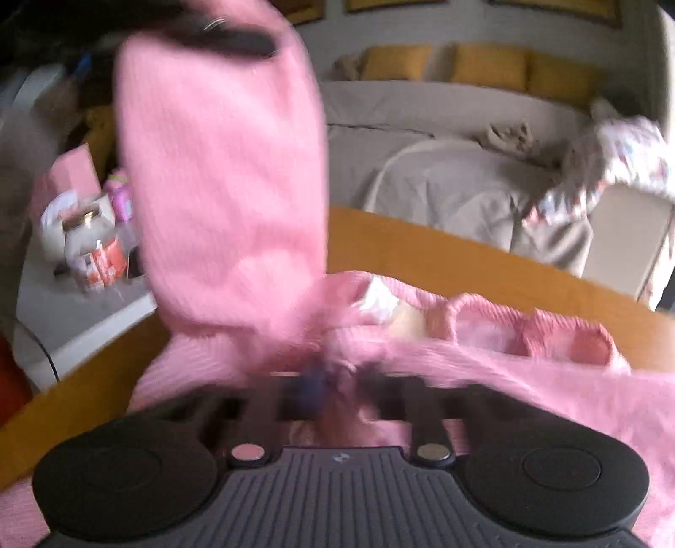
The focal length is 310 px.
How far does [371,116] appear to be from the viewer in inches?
59.56

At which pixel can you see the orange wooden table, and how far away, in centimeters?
(422,252), 33.9 centimeters

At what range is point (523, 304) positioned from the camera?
25.5cm

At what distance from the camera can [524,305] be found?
25.4cm

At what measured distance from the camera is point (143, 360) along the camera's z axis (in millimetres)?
227

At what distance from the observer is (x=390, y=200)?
0.94 m

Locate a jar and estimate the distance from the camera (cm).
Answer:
[90, 240], 43.5 cm

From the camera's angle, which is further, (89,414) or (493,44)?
(493,44)

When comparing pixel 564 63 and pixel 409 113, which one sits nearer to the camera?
pixel 564 63

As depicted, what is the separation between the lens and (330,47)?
1.62 meters

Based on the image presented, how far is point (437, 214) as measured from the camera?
2.794 ft

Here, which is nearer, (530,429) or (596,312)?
(530,429)

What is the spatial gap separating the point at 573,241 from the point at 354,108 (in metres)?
1.40

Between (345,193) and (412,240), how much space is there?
0.74 meters

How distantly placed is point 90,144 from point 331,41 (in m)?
1.71

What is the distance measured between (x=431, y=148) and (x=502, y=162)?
10.41 inches

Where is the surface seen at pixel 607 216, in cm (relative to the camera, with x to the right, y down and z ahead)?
(61.8, -16.4, 52.1)

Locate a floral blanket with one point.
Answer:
(624, 155)

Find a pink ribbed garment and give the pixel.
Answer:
[527, 358]

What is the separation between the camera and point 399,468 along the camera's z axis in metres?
0.05

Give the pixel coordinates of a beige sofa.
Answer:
(464,139)

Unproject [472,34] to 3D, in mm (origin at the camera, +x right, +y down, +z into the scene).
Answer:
(656, -1267, 1087)
